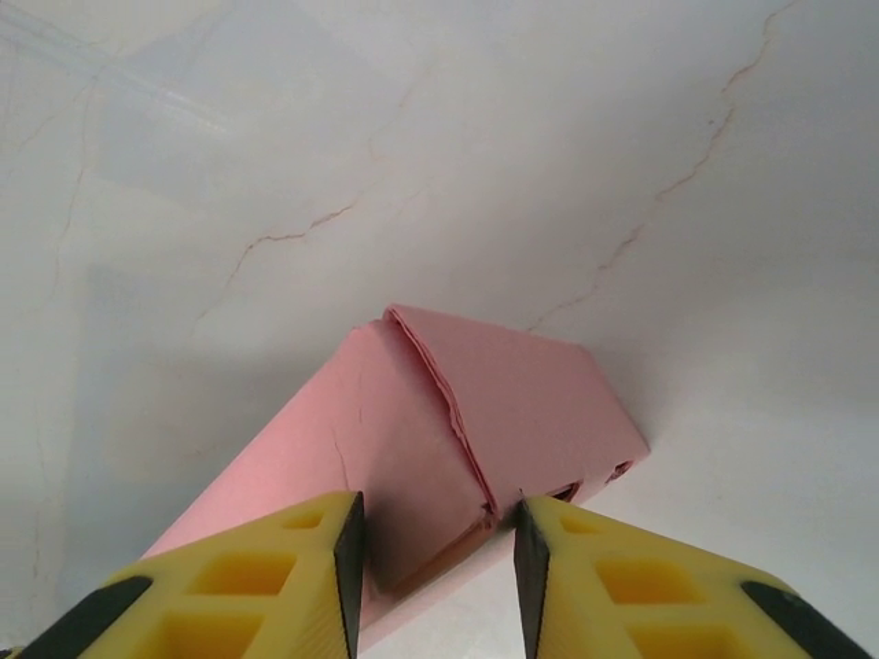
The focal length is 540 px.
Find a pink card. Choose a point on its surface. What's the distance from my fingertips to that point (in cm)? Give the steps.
Where the fingertips would meet: pixel (444, 522), depth ≈ 9.4 cm
Pink card: pixel (444, 415), depth ≈ 8.8 cm
Ahead = object depth − fingertip depth = 8.8 − 9.4 = -0.6 cm
Right of the fingertips ≈ 0.0 cm
Down from the fingertips ≈ -2.0 cm
Straight-line distance = √(ahead² + right² + down²) = √((-0.6)² + 0.0² + (-2.0)²) = 2.1 cm
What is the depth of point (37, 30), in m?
0.46
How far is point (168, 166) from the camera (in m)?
0.33
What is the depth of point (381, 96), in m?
0.24
